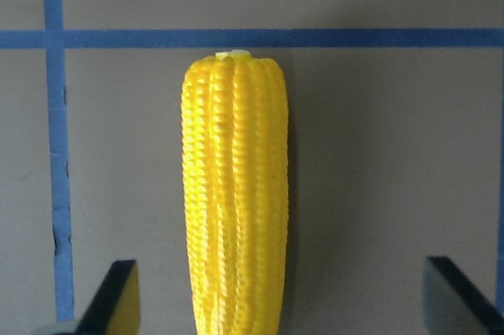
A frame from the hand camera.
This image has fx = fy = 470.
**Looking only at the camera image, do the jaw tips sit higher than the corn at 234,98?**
no

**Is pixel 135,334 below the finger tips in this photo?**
yes

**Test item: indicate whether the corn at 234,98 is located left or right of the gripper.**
left

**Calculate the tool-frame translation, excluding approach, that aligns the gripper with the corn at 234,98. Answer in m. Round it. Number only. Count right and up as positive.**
-0.02, 0.05

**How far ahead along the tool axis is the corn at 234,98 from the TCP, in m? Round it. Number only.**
0.05

